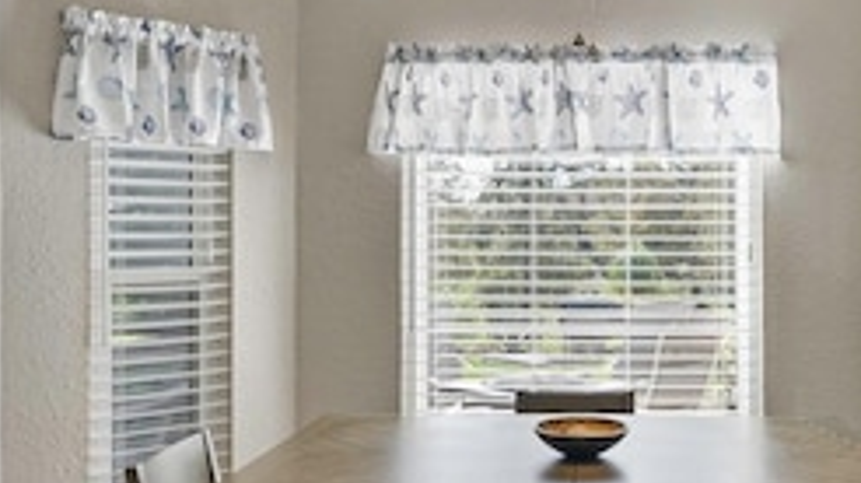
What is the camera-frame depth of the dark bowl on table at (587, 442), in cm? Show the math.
Edges: (535, 430), (628, 430)
Actual span across the line of sight: about 20.6 cm
Span in the image = 628 - 535 = 93 px
Focal length: about 1110 px
Depth = focal length * actual span / span in the image = 1110 * 20.6 / 93 = 245.9 cm
